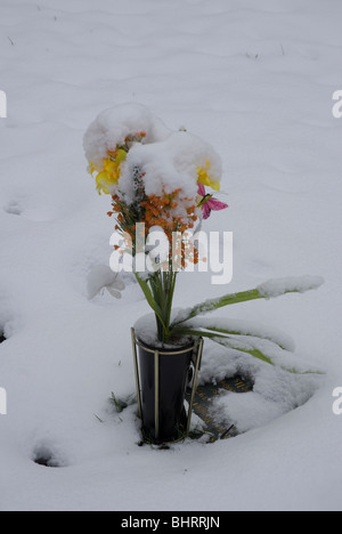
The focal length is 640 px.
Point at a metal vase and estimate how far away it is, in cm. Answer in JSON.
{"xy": [165, 388], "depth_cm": 128.3}
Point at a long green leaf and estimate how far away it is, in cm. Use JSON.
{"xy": [252, 296], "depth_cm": 120.2}
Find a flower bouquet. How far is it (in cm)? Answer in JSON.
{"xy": [167, 249], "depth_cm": 110.5}
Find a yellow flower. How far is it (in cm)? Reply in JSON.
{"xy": [108, 171], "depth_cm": 110.0}
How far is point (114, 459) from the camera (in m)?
1.273
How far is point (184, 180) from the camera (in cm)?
105.9
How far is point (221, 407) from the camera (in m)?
1.434
